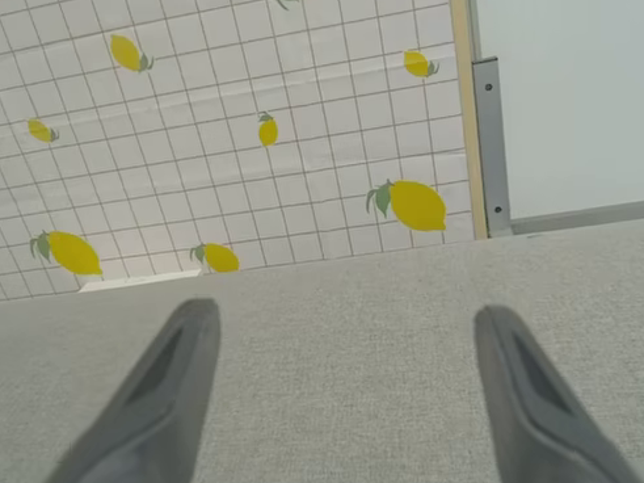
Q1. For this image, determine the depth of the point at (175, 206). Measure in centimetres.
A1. Roughly 106 centimetres

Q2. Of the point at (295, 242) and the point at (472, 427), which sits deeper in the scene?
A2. The point at (295, 242)

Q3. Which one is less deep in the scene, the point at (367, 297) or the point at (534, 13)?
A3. The point at (367, 297)

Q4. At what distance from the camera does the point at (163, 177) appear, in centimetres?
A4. Roughly 104 centimetres

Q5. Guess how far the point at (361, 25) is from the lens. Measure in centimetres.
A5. Roughly 91 centimetres

